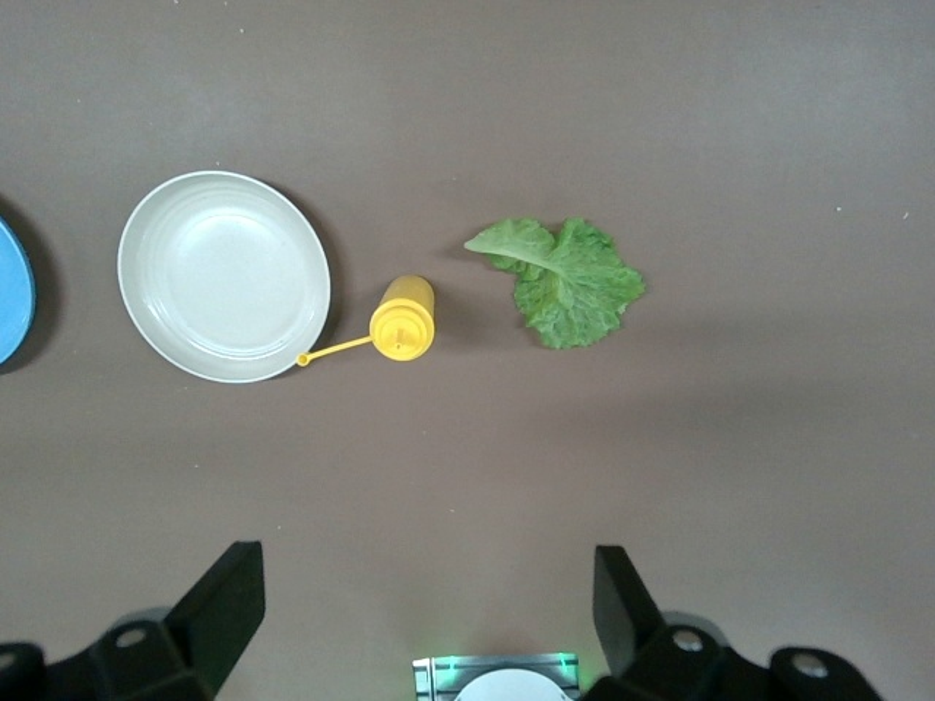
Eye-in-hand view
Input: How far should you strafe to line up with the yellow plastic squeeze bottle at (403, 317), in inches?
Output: left by 1.4 inches
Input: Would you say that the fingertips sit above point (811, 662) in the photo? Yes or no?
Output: yes
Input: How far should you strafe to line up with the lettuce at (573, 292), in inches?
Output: right by 4.4 inches
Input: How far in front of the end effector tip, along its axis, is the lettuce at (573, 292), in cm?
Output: 37.9 centimetres
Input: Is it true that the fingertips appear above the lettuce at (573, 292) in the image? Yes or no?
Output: no
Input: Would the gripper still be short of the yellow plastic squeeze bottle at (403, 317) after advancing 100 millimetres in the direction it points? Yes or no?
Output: yes
